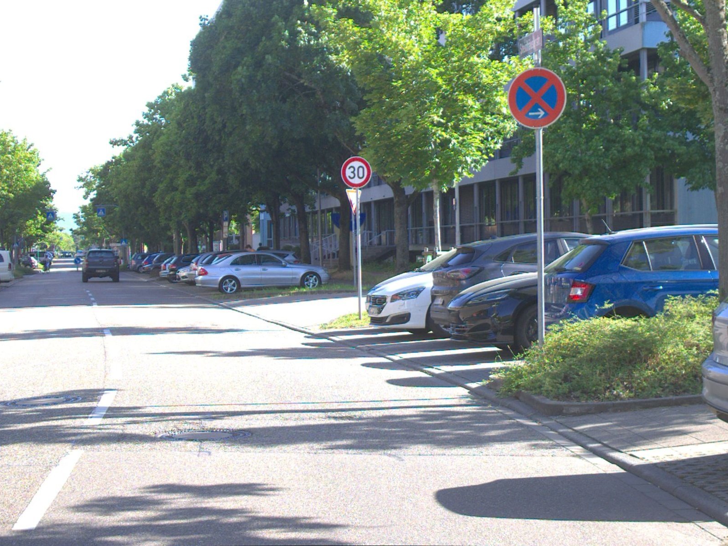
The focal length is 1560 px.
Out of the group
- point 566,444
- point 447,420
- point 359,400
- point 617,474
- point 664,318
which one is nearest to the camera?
point 617,474

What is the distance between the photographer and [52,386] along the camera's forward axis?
16.8 meters

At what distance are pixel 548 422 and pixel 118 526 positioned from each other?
18.6ft

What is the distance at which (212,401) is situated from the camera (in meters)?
14.9

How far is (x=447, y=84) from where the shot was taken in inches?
1201

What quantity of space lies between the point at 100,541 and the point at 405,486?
2.52 meters

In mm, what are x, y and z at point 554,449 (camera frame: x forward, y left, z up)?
(11673, -1426, -1311)

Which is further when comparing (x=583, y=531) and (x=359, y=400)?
(x=359, y=400)

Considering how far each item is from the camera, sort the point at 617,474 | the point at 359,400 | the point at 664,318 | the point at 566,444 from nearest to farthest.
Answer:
the point at 617,474 < the point at 566,444 < the point at 359,400 < the point at 664,318

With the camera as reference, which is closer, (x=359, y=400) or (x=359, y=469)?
(x=359, y=469)

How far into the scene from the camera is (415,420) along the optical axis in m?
13.5

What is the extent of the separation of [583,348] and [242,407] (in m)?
3.34

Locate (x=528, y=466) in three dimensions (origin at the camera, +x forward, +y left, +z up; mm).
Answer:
(10887, -1148, -1337)

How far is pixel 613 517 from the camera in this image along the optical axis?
29.1 feet

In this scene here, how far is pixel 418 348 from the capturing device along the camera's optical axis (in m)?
22.9

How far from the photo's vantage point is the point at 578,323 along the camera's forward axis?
17.0 m

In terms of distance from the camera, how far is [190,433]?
41.3 feet

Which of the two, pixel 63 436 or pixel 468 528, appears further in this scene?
pixel 63 436

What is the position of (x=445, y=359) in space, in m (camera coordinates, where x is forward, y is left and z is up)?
(20.38, -1.06, -1.12)

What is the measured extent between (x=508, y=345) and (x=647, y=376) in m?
5.28

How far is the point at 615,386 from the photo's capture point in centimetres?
1378

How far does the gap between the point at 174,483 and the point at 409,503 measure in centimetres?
157

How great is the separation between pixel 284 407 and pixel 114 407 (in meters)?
1.57
